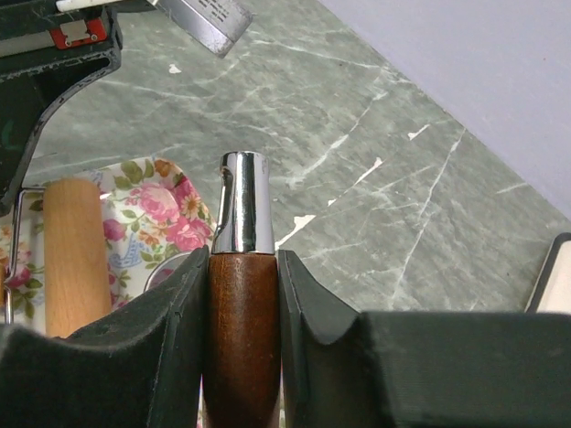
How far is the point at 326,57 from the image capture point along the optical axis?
450mm

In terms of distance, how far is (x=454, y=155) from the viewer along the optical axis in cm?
44.1

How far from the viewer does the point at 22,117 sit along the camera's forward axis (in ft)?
0.565

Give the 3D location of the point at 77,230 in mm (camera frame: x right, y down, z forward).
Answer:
(-110, 8, 203)

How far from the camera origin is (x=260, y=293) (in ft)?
0.412

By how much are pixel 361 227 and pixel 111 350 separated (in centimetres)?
29.3

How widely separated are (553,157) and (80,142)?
0.474 metres

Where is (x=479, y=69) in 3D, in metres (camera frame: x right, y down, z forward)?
(0.216, -0.161, 0.452)

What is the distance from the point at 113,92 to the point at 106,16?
6.28 inches

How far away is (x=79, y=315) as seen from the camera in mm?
182

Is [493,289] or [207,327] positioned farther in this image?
[493,289]

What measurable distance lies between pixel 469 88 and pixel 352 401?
19.59 inches

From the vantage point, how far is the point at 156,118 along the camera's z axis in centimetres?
30.7

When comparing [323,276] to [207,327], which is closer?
[207,327]

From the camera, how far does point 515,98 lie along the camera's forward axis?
44.5 centimetres

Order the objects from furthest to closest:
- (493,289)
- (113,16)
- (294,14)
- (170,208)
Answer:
(294,14) > (493,289) > (170,208) > (113,16)

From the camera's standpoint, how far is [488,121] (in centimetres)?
47.2

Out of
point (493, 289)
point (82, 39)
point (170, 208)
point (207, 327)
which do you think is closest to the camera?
point (207, 327)

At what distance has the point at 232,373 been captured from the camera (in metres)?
0.119

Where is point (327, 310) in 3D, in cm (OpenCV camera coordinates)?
(0.9, 2.1, 8.8)

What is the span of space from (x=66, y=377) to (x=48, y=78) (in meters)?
0.160

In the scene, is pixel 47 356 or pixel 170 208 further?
pixel 170 208

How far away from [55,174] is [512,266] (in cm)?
38.9
